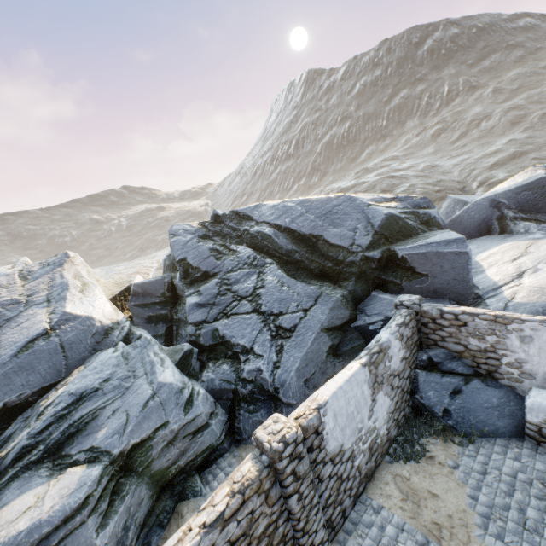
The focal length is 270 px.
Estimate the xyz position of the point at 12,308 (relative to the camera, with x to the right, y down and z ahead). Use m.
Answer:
(-11.39, 1.55, 11.93)

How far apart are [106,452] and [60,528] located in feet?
4.50

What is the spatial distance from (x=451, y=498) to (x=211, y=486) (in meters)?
6.02

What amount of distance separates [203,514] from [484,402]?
765cm

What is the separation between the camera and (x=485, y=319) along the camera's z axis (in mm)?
7301

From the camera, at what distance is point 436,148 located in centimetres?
4712

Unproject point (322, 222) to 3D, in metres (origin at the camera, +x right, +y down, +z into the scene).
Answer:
(2.28, -2.35, 12.66)

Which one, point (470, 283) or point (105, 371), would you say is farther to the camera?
point (470, 283)

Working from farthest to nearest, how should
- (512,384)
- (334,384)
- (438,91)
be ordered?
(438,91) → (512,384) → (334,384)

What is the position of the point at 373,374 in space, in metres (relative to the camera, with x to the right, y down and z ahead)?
(2.50, 2.54, 6.81)

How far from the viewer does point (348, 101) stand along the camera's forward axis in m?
77.6

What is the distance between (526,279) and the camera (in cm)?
930

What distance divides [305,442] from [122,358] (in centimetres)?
726

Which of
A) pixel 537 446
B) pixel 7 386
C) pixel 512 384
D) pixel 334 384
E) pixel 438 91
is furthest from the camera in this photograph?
pixel 438 91

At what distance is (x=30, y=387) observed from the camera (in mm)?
9211

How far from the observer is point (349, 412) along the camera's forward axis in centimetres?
615

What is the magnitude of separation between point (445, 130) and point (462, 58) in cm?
2909

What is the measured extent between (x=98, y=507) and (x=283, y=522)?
13.5 feet

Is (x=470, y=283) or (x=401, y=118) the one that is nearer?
(x=470, y=283)

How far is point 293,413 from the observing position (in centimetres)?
548

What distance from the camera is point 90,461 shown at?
6.66m

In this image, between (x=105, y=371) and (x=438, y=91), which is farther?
(x=438, y=91)

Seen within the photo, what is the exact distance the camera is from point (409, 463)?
23.0ft
